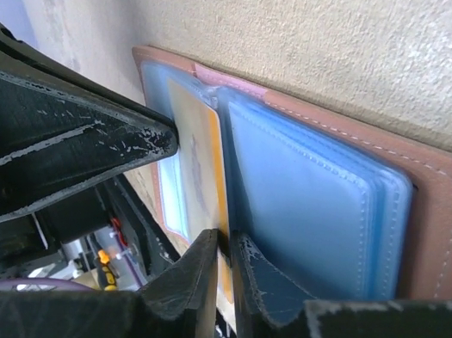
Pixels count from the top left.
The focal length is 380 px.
the blue sleeves at (x=305, y=194) offset left or right:
2.1 centimeters right.
the tan leather holder at (x=451, y=211) lateral position vs fingertips:
4.3 centimeters right.
